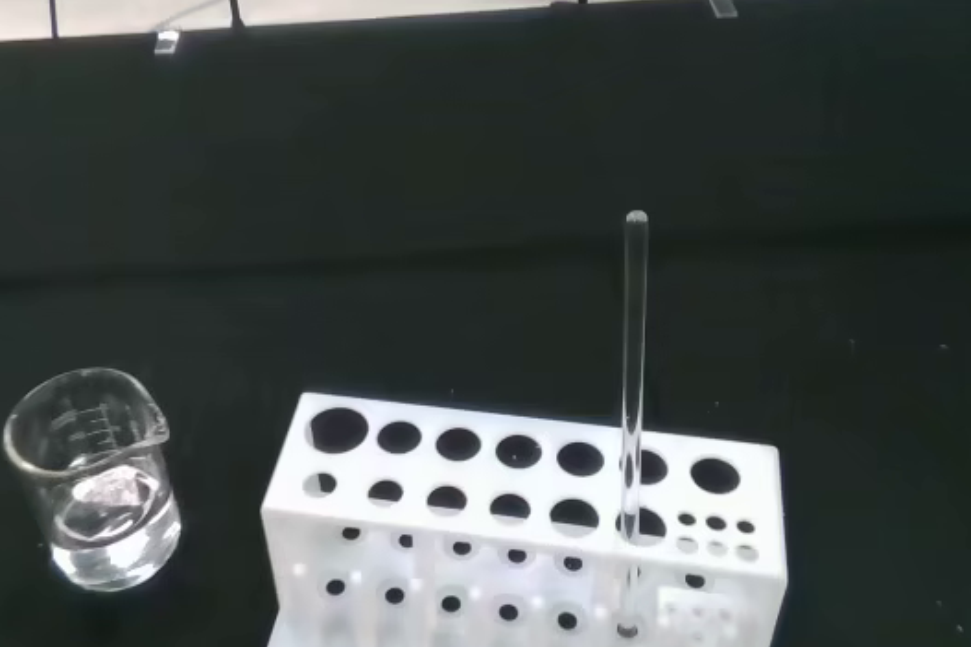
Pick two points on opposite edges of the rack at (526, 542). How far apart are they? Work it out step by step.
Actual size ≈ 22.6 cm
Edges: (266, 529), (782, 529)
Size in pixels = 782 − 266 = 516 px
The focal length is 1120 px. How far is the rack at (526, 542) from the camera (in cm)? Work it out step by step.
Distance from the camera = focal length × actual size ÷ size in pixels = 1120 × 22.6 ÷ 516 = 49.1 cm
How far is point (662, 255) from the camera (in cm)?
75.4
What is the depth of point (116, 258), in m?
0.776
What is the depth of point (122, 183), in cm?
84.3
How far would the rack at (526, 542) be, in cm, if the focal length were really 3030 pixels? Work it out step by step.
Distance from the camera = focal length × actual size ÷ size in pixels = 3030 × 22.6 ÷ 516 = 132.7 cm
